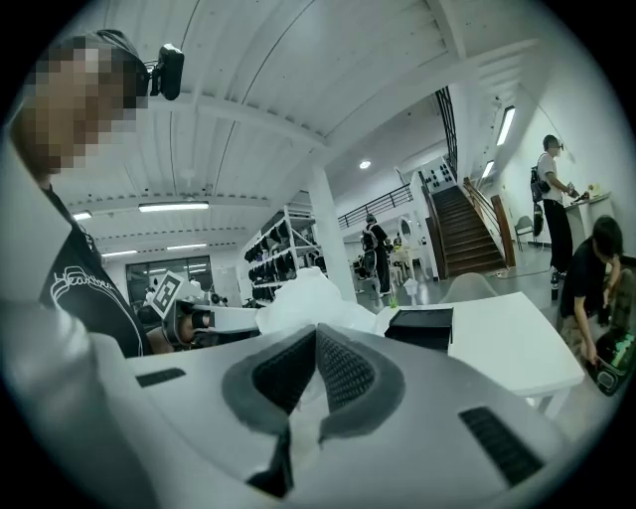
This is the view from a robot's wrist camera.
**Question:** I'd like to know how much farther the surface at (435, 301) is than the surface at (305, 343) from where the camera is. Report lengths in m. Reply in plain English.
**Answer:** The front-to-back separation from the surface at (305, 343) back to the surface at (435, 301) is 1.69 m.

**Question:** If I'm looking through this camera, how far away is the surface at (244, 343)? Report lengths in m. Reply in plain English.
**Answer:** From the look of it, the surface at (244, 343) is 0.07 m from the camera.

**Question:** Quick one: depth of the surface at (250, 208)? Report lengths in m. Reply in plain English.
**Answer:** The surface at (250, 208) sits 3.28 m from the camera.

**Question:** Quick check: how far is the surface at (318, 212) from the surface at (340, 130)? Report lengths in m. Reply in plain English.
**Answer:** The surface at (318, 212) and the surface at (340, 130) are 1.16 m apart.

